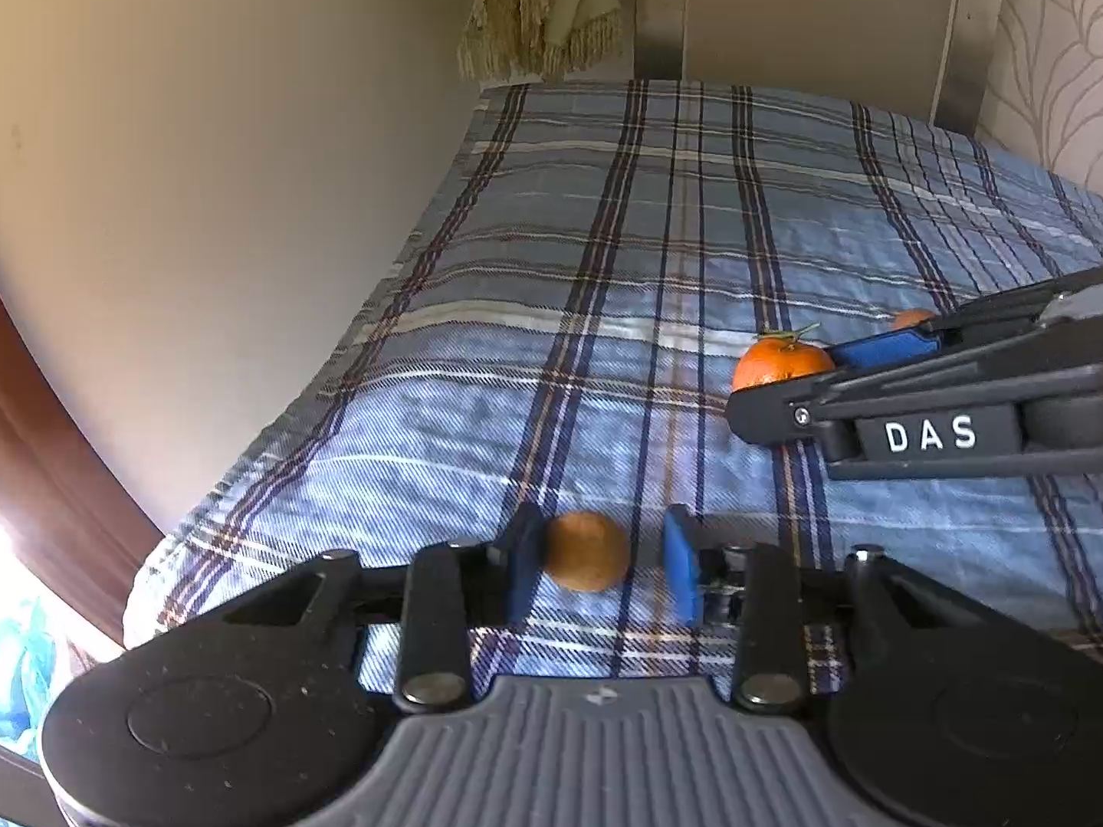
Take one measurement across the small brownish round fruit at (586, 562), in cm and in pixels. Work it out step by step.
Actual span: about 2.1 cm
Endpoints: (586, 591), (588, 512)
Apparent span = sqrt((588 - 586)^2 + (591 - 512)^2) = 79 px
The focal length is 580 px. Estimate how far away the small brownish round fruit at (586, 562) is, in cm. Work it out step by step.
Depth = focal length * actual span / apparent span = 580 * 2.1 / 79 = 15.4 cm
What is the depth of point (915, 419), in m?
0.110
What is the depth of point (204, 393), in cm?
28.1
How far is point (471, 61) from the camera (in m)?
0.450
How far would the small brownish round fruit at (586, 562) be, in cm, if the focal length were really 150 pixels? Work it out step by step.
Depth = focal length * actual span / apparent span = 150 * 2.1 / 79 = 4.0 cm
